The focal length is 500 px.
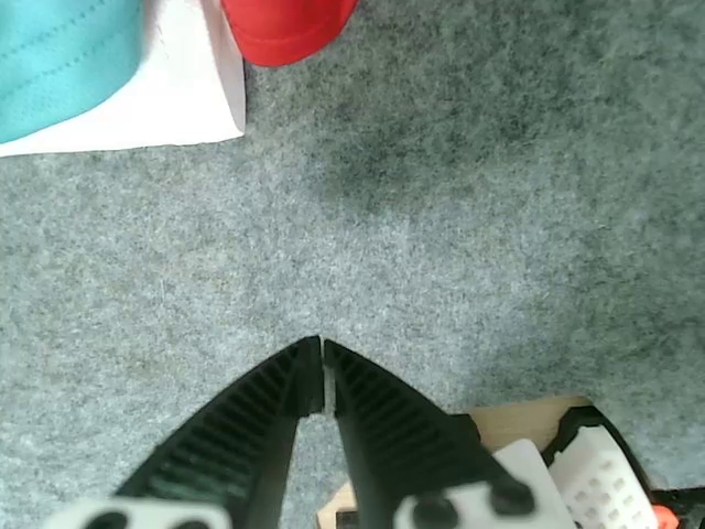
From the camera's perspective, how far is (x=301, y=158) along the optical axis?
15.4 centimetres

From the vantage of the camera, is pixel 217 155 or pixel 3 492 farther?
pixel 3 492

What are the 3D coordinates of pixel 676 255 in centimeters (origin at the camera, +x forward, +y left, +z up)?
(17.4, -11.4, 0.4)

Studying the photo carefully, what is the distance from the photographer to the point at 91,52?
11.0cm

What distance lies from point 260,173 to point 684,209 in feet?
0.462

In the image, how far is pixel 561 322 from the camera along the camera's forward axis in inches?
7.13

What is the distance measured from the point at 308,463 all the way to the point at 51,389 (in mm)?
103

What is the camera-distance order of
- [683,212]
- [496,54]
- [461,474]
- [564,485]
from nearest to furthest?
[461,474] → [496,54] → [683,212] → [564,485]

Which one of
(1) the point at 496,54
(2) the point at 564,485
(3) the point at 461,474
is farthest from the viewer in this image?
(2) the point at 564,485

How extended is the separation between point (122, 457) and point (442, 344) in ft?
0.448

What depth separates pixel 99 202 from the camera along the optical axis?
0.158 m

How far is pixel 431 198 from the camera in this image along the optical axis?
16.0 cm

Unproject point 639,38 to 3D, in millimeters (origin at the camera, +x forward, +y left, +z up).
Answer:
(145, -84, 66)

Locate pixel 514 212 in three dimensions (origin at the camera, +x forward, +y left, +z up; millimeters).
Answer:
(164, -54, 18)

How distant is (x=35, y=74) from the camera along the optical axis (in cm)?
10.9

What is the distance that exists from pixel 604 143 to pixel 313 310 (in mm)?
109

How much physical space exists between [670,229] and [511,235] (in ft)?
0.180

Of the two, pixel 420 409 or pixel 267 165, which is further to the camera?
pixel 267 165

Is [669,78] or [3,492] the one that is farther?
[3,492]

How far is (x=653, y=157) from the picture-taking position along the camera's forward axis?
0.159 metres

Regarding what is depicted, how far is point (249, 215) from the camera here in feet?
0.529

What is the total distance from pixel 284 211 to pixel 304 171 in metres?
0.015

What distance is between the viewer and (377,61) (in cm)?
14.4
